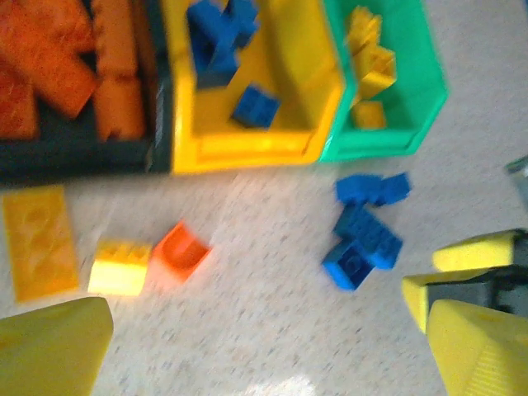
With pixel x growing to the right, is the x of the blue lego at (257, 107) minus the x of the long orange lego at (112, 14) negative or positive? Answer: Positive.
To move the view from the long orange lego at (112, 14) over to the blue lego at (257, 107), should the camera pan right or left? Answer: Right.
